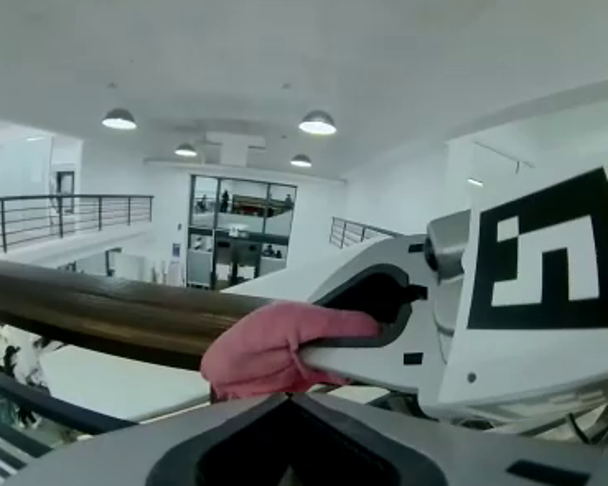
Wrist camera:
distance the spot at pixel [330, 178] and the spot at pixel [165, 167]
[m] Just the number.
5.25
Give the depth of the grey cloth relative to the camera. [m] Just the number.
not in the image
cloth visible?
yes
